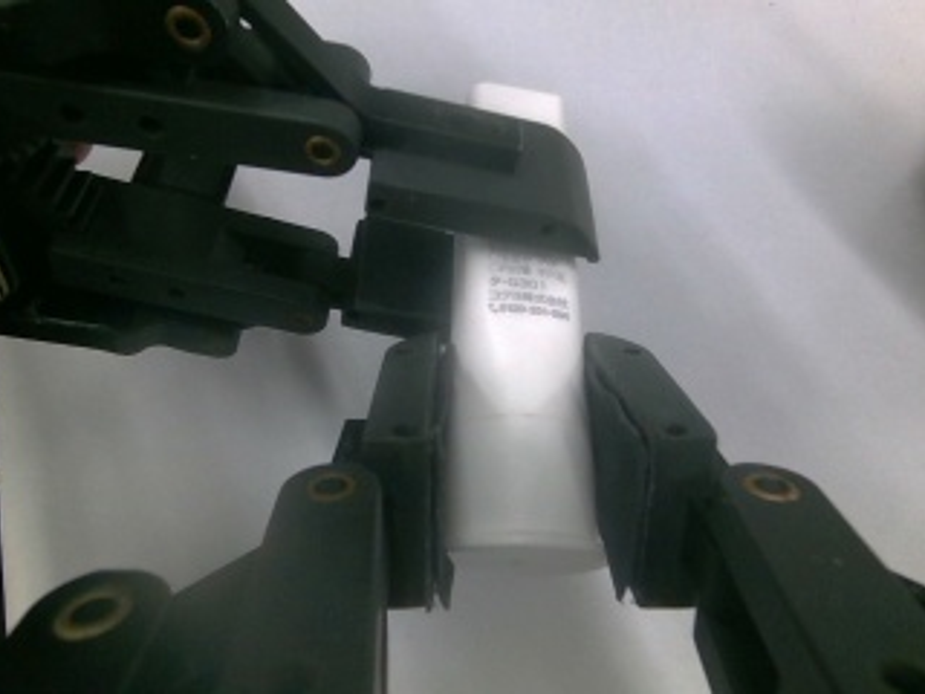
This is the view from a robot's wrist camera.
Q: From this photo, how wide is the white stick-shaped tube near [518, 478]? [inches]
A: 0.6in
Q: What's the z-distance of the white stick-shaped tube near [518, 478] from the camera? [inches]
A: 3.0in
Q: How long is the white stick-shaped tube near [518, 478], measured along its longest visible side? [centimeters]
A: 4.2cm
